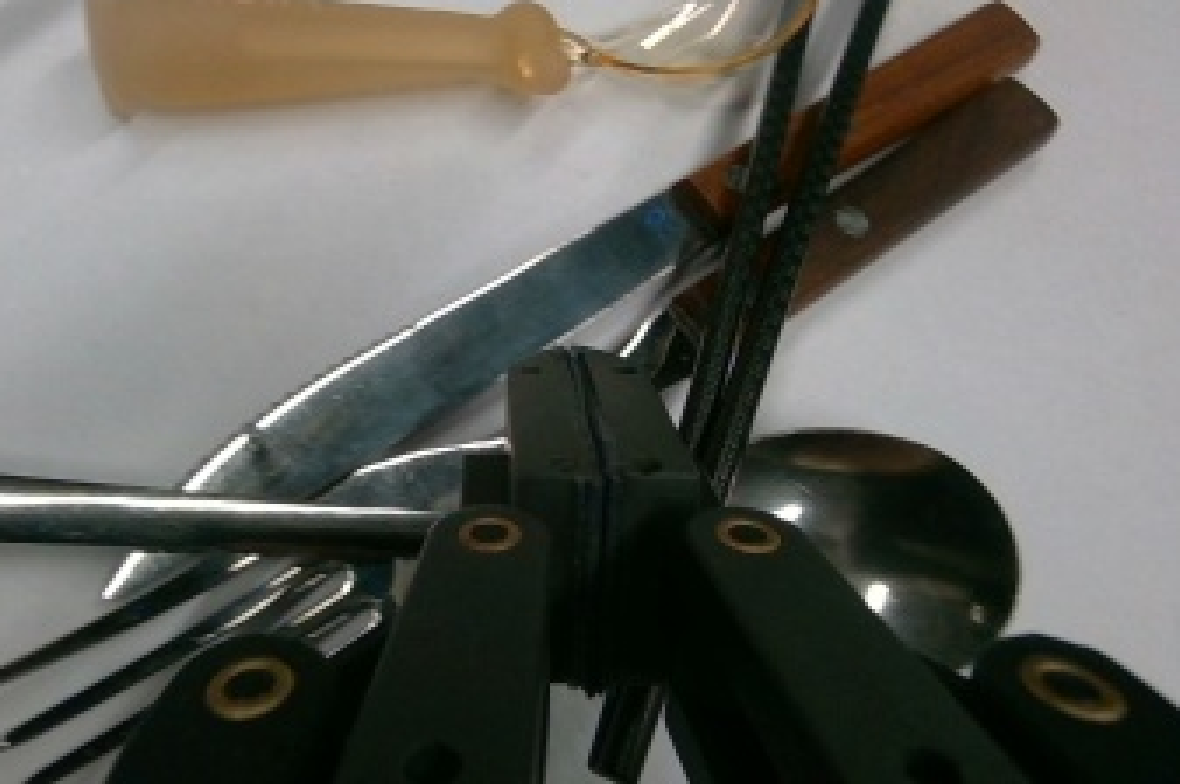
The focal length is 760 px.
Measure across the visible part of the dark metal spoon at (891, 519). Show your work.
Actual span: about 3.4 cm
Opposite edges: (790, 435), (1011, 618)
Span in the image = sqrt((1011 - 790)^2 + (618 - 435)^2) = 287 px
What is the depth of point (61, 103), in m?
0.132
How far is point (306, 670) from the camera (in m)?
0.057
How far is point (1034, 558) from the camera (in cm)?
12.6
